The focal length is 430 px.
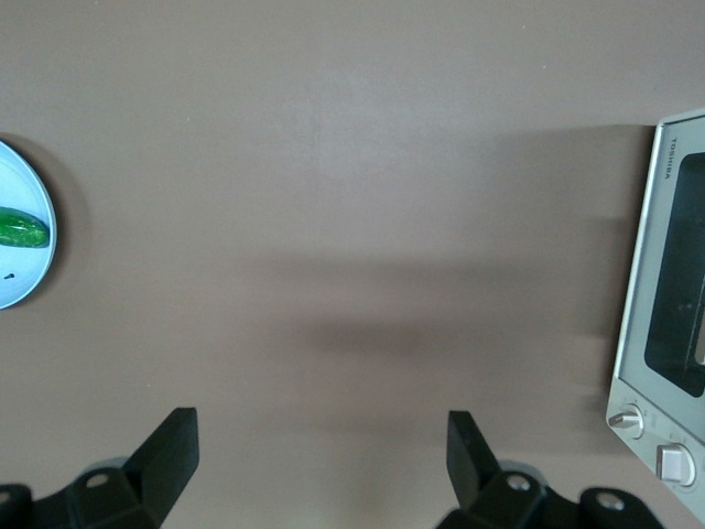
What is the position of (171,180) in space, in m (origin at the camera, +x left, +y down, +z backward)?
(0.228, -0.104, -0.518)

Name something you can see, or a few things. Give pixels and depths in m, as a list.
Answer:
- oven door (665, 276): 0.461 m

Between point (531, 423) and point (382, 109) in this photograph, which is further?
point (531, 423)

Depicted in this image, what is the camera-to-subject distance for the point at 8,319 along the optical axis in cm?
55.7

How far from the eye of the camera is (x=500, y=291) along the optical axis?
1.729 ft

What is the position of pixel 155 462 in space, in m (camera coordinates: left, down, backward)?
(0.052, 0.051, -0.108)

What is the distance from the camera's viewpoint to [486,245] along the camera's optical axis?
518 mm

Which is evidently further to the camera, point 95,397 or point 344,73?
point 95,397

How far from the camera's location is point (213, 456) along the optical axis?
22.90 inches

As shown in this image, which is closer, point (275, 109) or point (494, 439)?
point (275, 109)

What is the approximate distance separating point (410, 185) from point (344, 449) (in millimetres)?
359

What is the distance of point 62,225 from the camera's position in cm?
53.2

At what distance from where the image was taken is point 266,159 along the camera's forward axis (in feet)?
1.672

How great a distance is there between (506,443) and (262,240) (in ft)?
1.362

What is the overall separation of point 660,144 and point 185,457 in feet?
1.766

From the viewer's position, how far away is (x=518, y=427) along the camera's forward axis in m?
0.557

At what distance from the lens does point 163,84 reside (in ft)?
1.636

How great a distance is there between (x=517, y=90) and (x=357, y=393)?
420mm
